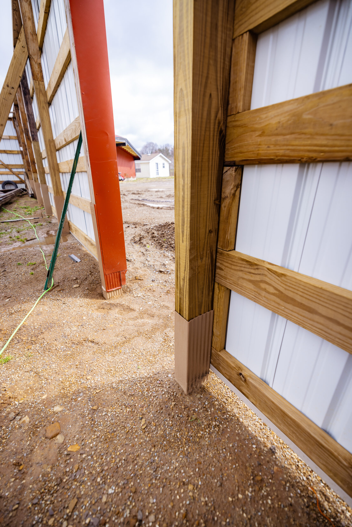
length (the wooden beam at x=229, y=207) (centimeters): 50
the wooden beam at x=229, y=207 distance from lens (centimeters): 159
